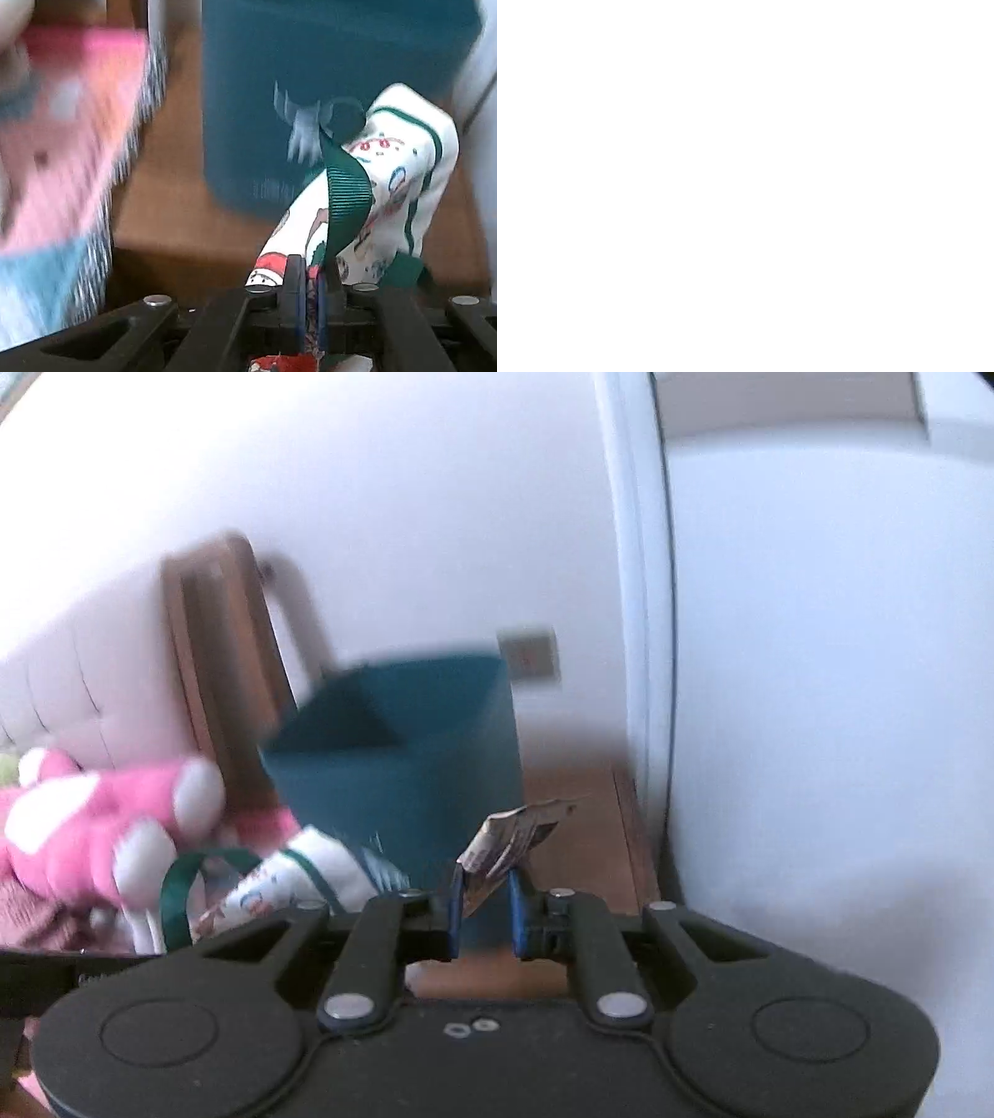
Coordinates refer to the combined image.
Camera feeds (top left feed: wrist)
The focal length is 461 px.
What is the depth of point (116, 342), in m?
0.078
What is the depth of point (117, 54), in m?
0.577
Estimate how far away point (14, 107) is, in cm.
48.9
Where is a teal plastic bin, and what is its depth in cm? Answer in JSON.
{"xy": [334, 42], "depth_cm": 28.2}
